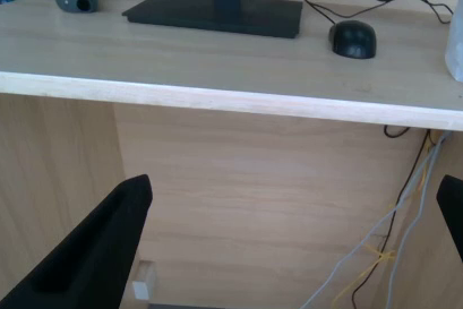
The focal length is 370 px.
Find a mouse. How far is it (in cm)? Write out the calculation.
Position in the image: (352, 35)
Edges: (329, 39), (375, 39)
Span in pixels = 375 − 329 = 46 px
True span ≈ 5.1 cm
Depth = focal length × true span ÷ span in pixels = 370 × 5.1 ÷ 46 = 41.0 cm
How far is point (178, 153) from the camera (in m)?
0.859
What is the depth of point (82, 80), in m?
0.307
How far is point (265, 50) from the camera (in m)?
0.417
